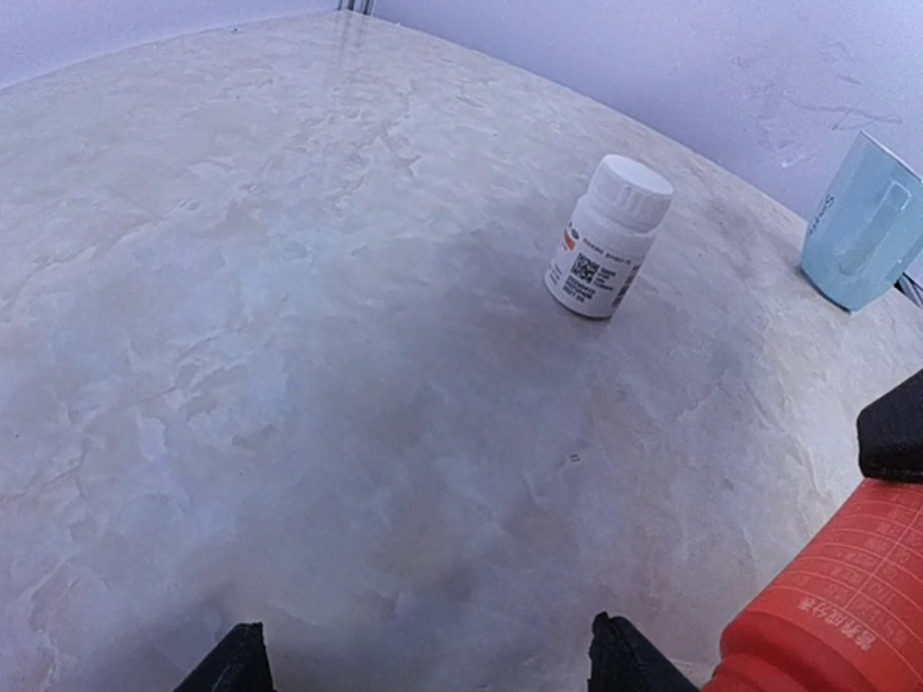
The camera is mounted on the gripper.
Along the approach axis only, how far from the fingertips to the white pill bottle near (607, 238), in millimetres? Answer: 127 millimetres.
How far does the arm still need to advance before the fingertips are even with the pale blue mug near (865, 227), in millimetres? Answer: 211 millimetres.
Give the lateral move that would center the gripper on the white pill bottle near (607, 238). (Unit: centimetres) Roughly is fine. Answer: 7 centimetres to the right.
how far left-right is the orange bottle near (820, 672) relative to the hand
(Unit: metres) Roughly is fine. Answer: 0.05 metres to the right.
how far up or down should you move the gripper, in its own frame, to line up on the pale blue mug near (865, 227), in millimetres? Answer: 56 millimetres up.
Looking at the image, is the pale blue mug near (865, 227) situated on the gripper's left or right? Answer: Right.
